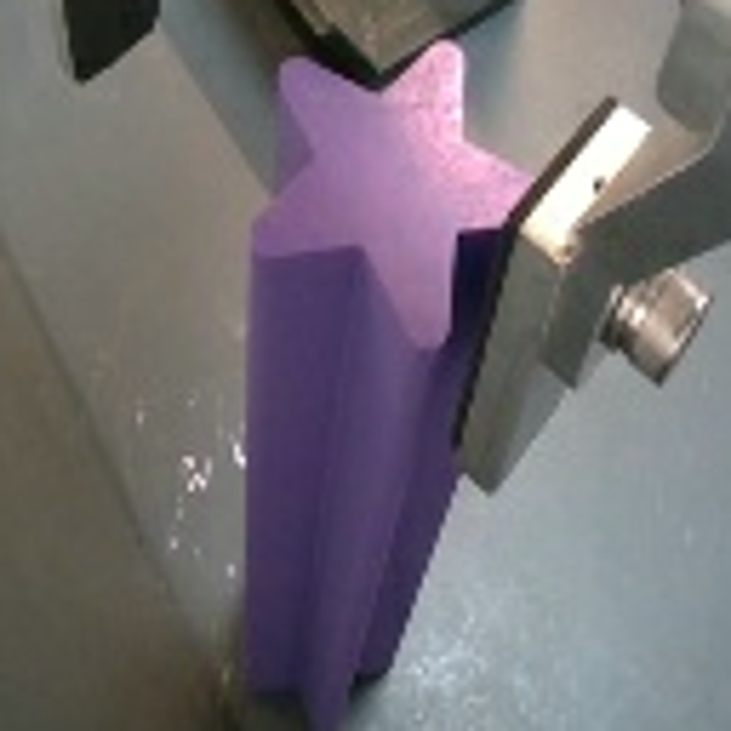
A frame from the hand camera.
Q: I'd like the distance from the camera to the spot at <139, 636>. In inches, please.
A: It's 8.9in away.
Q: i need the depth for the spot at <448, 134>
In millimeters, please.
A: Depth: 134mm.
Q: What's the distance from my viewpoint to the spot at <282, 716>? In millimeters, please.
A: Depth: 244mm.
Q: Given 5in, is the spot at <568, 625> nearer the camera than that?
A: Nope.
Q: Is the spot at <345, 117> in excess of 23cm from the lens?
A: Nope.
